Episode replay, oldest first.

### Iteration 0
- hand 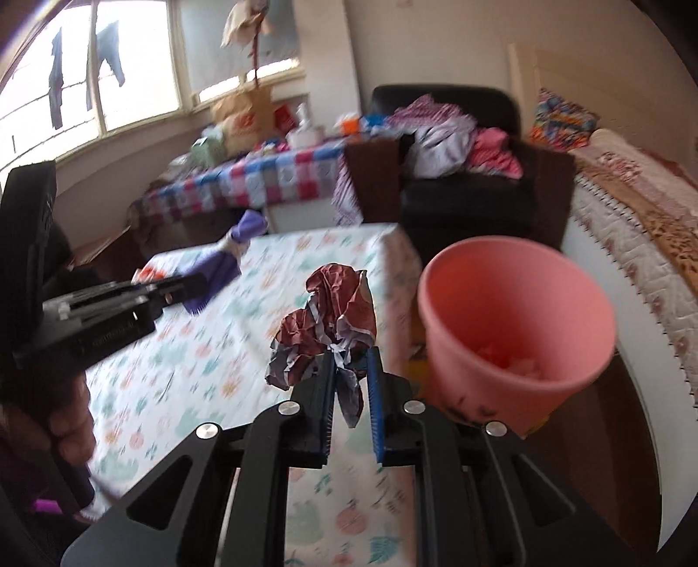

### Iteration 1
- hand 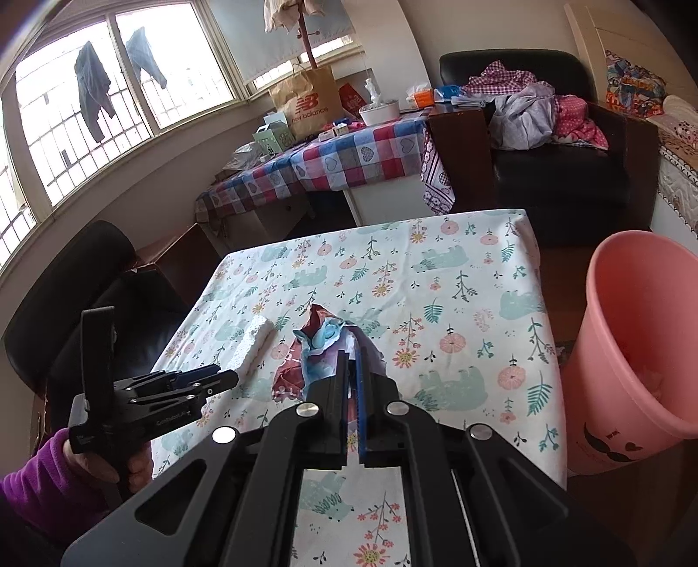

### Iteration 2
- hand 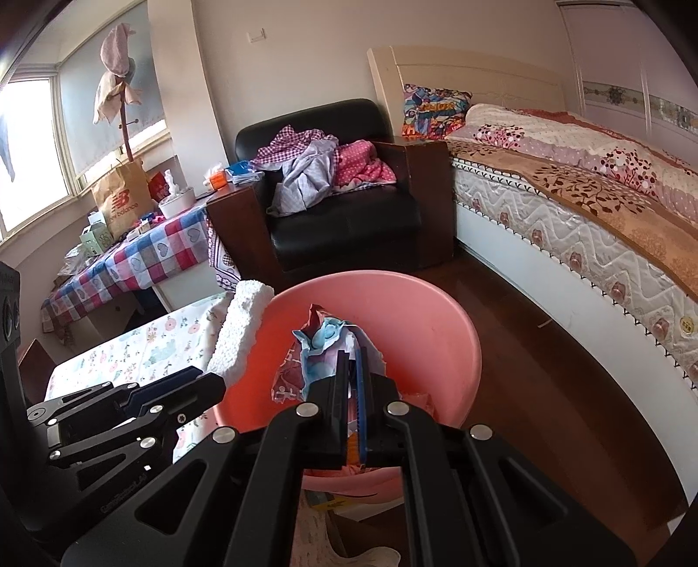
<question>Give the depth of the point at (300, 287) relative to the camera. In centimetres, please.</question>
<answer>Approx. 29.3 centimeters</answer>
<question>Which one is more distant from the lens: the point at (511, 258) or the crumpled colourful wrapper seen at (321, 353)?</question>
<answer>The point at (511, 258)</answer>
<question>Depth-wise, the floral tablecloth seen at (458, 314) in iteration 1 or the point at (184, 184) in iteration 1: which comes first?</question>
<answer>The floral tablecloth seen at (458, 314) in iteration 1</answer>
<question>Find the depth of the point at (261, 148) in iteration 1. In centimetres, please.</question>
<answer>Approx. 129.7 centimeters</answer>
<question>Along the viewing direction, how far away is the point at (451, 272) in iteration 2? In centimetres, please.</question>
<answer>Approx. 110.2 centimeters</answer>
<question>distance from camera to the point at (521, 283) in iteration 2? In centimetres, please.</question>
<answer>Approx. 79.9 centimeters</answer>
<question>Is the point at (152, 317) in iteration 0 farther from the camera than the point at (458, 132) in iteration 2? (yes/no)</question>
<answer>No</answer>
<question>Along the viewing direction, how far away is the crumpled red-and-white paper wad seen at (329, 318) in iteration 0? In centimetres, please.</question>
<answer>Approx. 14.2 centimeters</answer>
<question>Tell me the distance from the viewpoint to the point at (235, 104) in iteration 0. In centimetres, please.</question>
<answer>Approx. 108.3 centimeters</answer>
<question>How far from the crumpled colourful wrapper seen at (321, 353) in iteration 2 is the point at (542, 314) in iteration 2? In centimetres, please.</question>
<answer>Approx. 95.9 centimeters</answer>
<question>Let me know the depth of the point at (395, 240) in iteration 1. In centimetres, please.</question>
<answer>Approx. 34.7 centimeters</answer>
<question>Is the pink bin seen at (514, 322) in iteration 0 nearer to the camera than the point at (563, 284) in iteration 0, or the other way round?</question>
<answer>The point at (563, 284) in iteration 0</answer>
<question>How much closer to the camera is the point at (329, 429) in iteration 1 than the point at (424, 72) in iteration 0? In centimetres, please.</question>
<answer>103.9 centimeters</answer>
